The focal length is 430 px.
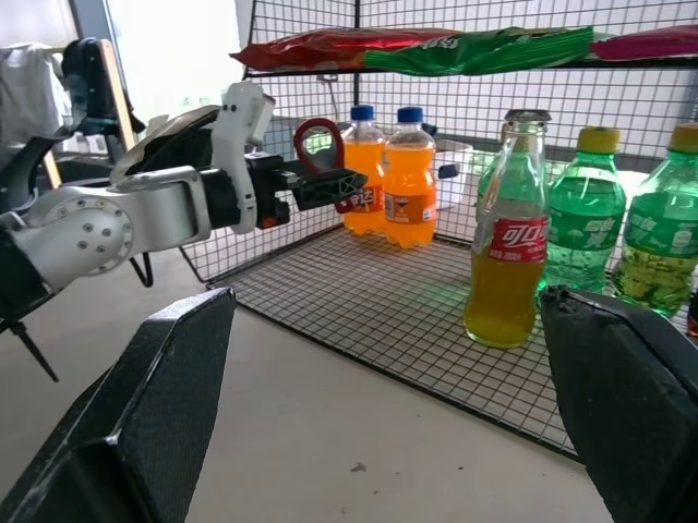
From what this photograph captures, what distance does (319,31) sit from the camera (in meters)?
0.345

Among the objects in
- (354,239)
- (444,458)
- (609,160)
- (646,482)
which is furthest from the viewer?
(354,239)

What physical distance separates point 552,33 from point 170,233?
0.278 m

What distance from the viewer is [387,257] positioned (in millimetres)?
498

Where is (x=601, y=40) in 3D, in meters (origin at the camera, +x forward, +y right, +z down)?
(0.223, 0.133, -0.115)

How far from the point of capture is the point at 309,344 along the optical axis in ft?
1.161

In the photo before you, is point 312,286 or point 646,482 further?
point 312,286

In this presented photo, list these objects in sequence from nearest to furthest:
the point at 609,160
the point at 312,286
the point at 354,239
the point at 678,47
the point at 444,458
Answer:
the point at 678,47, the point at 444,458, the point at 609,160, the point at 312,286, the point at 354,239

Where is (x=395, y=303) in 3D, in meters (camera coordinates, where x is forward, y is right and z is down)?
(0.410, 0.046, 0.040)

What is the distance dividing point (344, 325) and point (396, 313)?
5.1 cm

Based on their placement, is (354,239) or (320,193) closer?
(320,193)

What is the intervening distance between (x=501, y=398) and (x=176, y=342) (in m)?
0.270

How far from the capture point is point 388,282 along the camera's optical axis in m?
0.447

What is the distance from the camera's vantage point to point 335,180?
37.6cm

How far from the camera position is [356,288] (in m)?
0.439

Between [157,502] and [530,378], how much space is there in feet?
0.984

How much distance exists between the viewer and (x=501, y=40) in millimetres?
251

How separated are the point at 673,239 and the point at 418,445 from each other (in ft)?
0.822

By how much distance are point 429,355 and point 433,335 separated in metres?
0.029

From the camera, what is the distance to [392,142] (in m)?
0.482

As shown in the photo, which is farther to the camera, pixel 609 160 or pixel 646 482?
pixel 609 160

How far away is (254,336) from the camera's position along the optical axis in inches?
14.43

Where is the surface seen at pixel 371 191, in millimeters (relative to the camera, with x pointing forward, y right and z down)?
(530, 30, -86)
